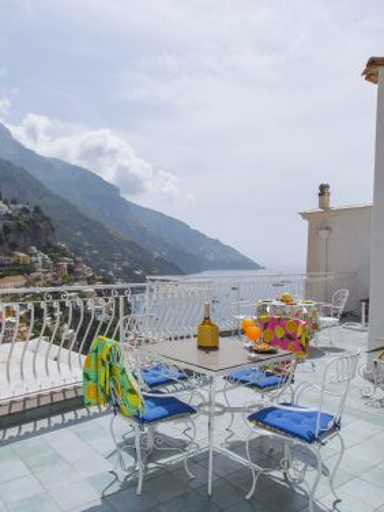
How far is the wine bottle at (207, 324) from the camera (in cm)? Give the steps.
Edge pixels: (207, 302), (207, 351)
Real size ≈ 39.1 cm
Size in the image = 351 - 302 = 49 px
Focal length ≈ 380 px
Distance = focal length × real size / size in the image = 380 × 39.1 / 49 = 303.2 cm
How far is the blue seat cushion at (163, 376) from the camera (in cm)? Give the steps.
Edge pixels: (142, 382), (186, 373)
Real size ≈ 38.3 cm
Size in the image = √((186 - 142)² + (382 - 373)²) = 45 px
Distance = focal length × real size / size in the image = 380 × 38.3 / 45 = 323.4 cm
